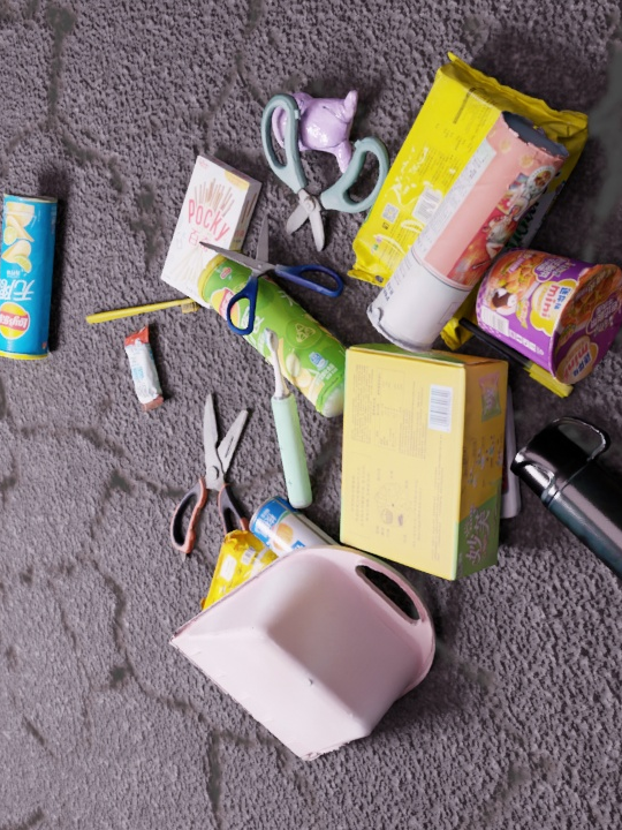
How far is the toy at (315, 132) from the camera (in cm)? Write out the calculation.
Edge pixels: (271, 122), (353, 122)
Real size across the line of sight ≈ 8.6 cm
Size in pixels = 353 - 271 = 82 px
Focal length ≈ 1060 px
Depth = focal length * real size / size in pixels = 1060 * 8.6 / 82 = 111.2 cm
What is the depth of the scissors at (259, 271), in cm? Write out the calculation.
Edge pixels: (223, 315), (342, 277)
Real size across the line of sight ≈ 13.4 cm
Size in pixels = sqrt((342 - 223)^2 + (315 - 277)^2) = 125 px
Depth = focal length * real size / size in pixels = 1060 * 13.4 / 125 = 113.6 cm
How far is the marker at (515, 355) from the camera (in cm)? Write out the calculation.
Edge pixels: (458, 324), (569, 395)
Real size across the line of sight ≈ 12.4 cm
Size in pixels = sqrt((569 - 458)^2 + (395 - 324)^2) = 132 px
Depth = focal length * real size / size in pixels = 1060 * 12.4 / 132 = 99.6 cm
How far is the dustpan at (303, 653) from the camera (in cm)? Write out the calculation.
Edge pixels: (244, 710), (391, 565)
Real size across the line of sight ≈ 22.7 cm
Size in pixels = sqrt((391 - 244)^2 + (710 - 565)^2) = 206 px
Depth = focal length * real size / size in pixels = 1060 * 22.7 / 206 = 116.8 cm
